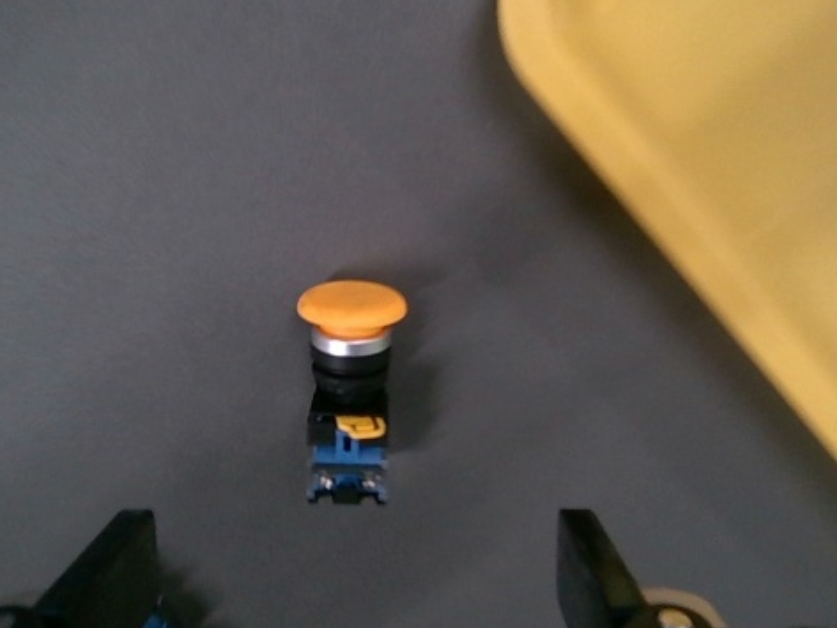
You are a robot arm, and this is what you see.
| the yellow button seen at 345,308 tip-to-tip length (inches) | 1.5 |
